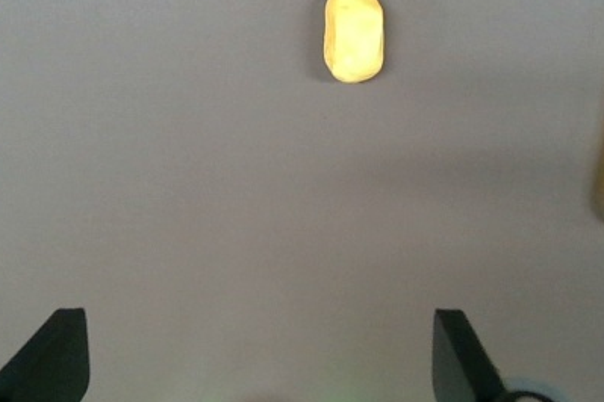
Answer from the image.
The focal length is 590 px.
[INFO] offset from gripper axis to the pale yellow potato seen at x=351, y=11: 6.1 cm right / 13.7 cm up
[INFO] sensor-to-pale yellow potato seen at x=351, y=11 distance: 55.8 cm
